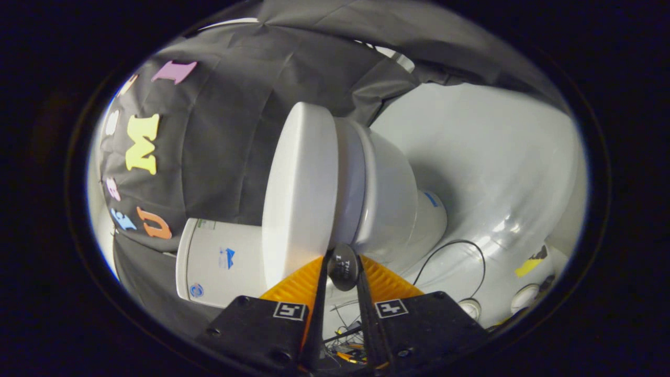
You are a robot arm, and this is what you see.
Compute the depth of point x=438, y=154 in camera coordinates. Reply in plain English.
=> In camera coordinates, point x=438, y=154 has a depth of 17.2 inches.
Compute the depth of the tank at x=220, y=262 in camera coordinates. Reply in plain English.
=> In camera coordinates, the tank at x=220, y=262 has a depth of 14.3 inches.
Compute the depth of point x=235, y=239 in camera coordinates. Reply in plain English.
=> In camera coordinates, point x=235, y=239 has a depth of 18.2 inches.
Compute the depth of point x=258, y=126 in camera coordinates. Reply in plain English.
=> In camera coordinates, point x=258, y=126 has a depth of 31.0 inches.
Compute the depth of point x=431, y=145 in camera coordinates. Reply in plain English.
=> In camera coordinates, point x=431, y=145 has a depth of 18.4 inches.
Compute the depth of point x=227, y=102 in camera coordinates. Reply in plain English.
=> In camera coordinates, point x=227, y=102 has a depth of 24.1 inches.
